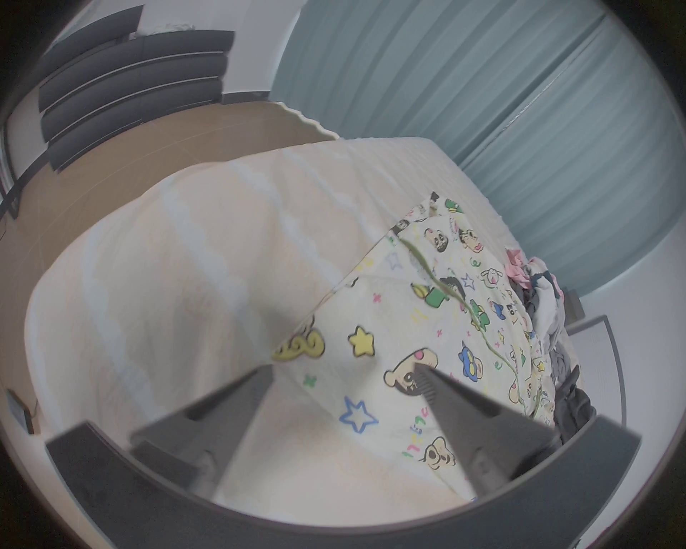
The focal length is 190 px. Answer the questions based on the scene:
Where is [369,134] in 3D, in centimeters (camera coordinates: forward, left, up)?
(117.6, -20.5, 105.0)

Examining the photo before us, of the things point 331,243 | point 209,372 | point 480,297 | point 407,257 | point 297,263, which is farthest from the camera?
point 480,297

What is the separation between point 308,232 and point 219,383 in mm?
130

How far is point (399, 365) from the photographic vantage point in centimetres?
12.2

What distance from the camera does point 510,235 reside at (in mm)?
800

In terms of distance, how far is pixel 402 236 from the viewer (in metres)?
0.221

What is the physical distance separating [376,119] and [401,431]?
157.3 cm

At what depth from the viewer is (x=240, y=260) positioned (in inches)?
4.62

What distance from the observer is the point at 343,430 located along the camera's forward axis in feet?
0.297

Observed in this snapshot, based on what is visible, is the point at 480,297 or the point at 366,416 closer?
the point at 366,416

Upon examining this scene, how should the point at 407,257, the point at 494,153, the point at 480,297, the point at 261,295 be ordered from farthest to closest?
the point at 494,153 > the point at 480,297 > the point at 407,257 > the point at 261,295

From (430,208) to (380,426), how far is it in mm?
350

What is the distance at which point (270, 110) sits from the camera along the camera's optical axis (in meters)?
1.182

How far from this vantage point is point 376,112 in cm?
103.9

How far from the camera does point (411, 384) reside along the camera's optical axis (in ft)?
0.388

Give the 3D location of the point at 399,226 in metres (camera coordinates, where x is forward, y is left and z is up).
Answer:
(0.231, -0.074, 0.063)

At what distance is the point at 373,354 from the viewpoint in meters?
0.118

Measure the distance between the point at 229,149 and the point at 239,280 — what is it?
1.064 meters

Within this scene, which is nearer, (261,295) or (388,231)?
(261,295)

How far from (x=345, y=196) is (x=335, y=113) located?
59.68 inches

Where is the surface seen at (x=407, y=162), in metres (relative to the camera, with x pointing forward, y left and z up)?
(0.412, -0.165, 0.285)

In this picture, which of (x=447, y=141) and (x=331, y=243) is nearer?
(x=331, y=243)
